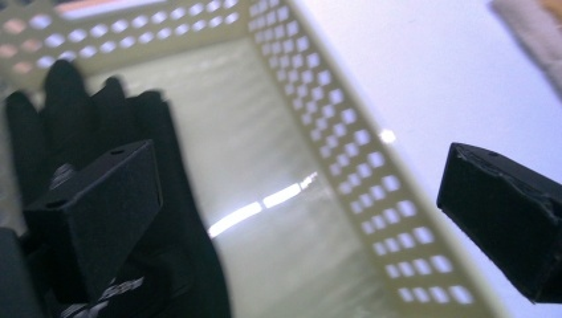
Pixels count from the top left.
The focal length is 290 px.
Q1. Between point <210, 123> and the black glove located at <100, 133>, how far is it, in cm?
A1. 7.6

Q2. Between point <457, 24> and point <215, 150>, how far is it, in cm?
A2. 31.1

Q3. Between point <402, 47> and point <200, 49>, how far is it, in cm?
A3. 20.4

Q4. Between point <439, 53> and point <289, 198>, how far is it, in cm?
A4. 23.2

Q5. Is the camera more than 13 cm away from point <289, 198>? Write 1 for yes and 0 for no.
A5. 1

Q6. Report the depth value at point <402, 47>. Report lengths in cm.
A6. 29.9

